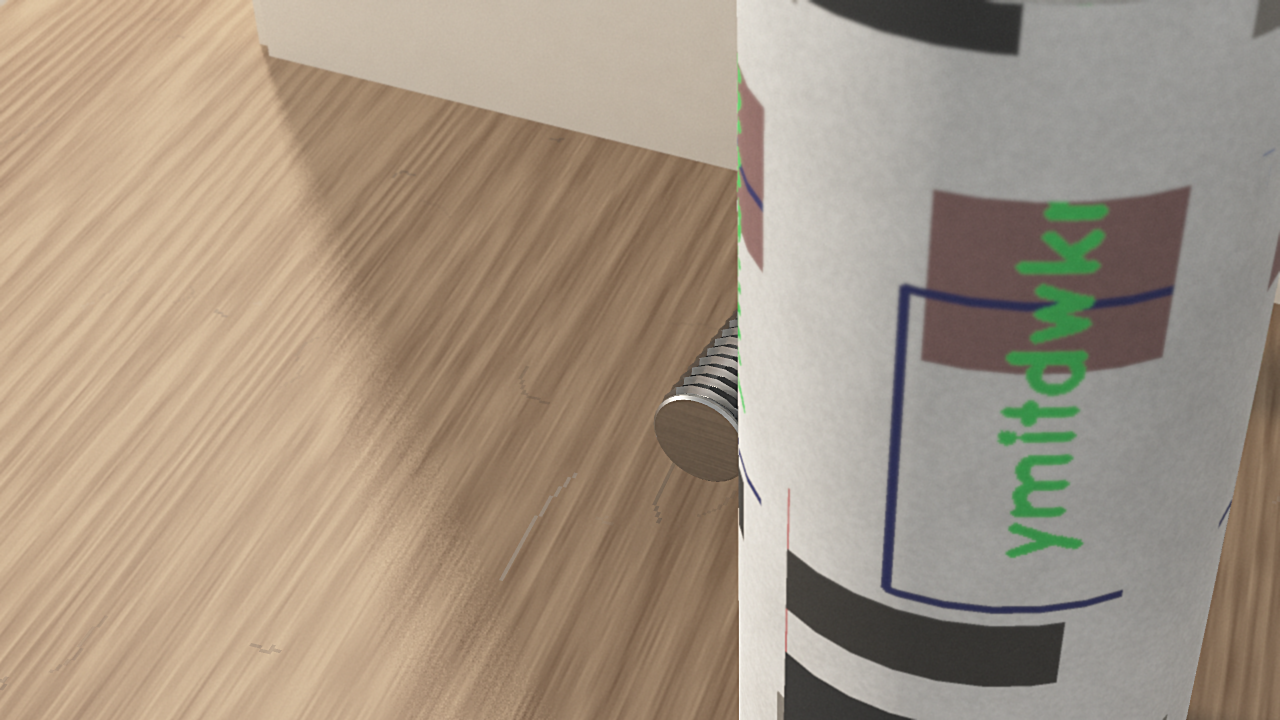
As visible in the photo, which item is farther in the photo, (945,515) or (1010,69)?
(945,515)

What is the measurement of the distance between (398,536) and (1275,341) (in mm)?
149

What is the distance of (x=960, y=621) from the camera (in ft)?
0.621

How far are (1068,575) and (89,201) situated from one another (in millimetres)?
241

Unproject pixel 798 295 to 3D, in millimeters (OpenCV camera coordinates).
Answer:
(15, -6, 178)

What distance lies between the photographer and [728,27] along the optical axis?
13.84 inches

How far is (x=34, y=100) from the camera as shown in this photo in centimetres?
40.0

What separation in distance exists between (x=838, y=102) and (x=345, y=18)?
0.824ft

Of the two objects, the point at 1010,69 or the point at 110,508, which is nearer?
the point at 1010,69

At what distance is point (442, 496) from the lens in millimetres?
299

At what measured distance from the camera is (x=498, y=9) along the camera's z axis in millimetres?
375

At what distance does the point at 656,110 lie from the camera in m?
0.371

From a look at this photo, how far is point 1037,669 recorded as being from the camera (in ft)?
0.632

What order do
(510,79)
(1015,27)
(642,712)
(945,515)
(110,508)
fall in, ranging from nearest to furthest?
(1015,27) → (945,515) → (642,712) → (110,508) → (510,79)

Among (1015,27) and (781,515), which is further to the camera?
(781,515)

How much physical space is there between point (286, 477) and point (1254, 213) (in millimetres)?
178

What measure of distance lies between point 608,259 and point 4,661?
0.420 feet

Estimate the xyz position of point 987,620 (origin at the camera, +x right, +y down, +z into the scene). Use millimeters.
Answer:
(34, 26, 188)

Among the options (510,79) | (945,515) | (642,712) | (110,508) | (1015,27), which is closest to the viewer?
(1015,27)

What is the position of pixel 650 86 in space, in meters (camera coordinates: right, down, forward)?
(0.002, -0.052, 0.368)

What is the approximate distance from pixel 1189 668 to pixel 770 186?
76 mm

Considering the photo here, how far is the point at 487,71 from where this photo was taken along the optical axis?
15.17 inches

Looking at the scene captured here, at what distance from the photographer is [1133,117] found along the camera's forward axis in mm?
154
